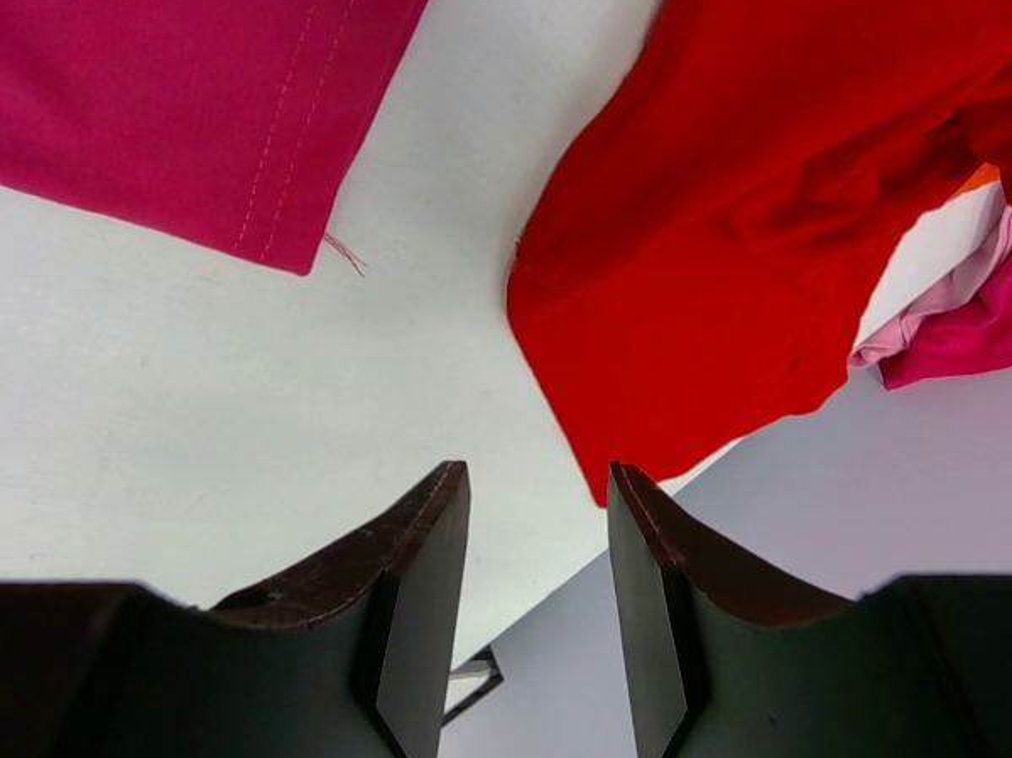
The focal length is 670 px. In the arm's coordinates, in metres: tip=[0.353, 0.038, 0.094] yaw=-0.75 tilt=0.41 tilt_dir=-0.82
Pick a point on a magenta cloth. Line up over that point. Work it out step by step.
Magenta cloth: at (196, 108)
Where the gripper would land: (419, 242)
Error right in the image ≈ -0.043 m
Error up in the image ≈ 0.054 m
Image right, in the arm's axes = (cos(yaw), sin(yaw)) = (cos(-0.75), sin(-0.75)) = (0.732, -0.682)
Image up, in the arm's axes = (-sin(yaw), cos(yaw)) = (0.682, 0.732)
Move = error right · image right + error up · image up = -0.043 · (0.732, -0.682) + 0.054 · (0.682, 0.732) = (0.005, 0.069) m
Target = tip + move = (0.353, 0.038) + (0.005, 0.069) = (0.358, 0.107) m
Length of the move = √(0.005² + 0.069²) = 0.069 m
Lined up to begin with (within 0.02 m)? 0.069 ≥ 0.02, so no
